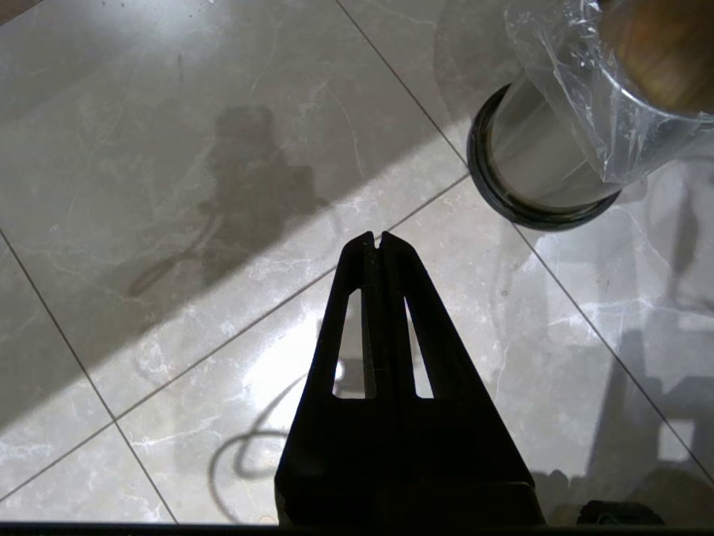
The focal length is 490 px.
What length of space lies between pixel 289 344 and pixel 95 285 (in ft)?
0.926

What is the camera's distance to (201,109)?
71.1 cm

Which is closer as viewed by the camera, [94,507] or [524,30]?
[524,30]

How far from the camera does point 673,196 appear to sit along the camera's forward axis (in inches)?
27.96

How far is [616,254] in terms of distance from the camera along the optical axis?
69.3 centimetres

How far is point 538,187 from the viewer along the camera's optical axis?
0.618 m

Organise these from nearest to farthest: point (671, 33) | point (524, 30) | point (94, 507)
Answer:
point (524, 30) → point (671, 33) → point (94, 507)

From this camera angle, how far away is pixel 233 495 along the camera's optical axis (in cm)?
60.7

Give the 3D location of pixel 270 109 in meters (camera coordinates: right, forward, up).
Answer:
(-0.129, 0.717, 0.235)

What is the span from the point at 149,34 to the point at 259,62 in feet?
0.578

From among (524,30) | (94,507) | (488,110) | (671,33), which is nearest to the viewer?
(524,30)

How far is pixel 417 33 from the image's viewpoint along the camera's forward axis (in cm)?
75.0

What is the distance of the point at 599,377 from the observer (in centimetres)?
65.9

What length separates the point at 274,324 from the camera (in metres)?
0.654

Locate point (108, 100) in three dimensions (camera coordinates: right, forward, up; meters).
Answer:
(-0.370, 0.706, 0.249)

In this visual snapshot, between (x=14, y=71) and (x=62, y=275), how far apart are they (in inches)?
13.11

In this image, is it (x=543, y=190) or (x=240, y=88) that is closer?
(x=543, y=190)

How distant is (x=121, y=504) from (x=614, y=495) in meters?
0.639

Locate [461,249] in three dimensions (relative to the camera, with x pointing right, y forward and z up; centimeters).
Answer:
(14.6, 68.7, 2.5)

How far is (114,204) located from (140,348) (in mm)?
209

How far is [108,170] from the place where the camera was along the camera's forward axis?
68.4cm

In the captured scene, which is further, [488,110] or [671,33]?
[488,110]

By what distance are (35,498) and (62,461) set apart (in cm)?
5.7
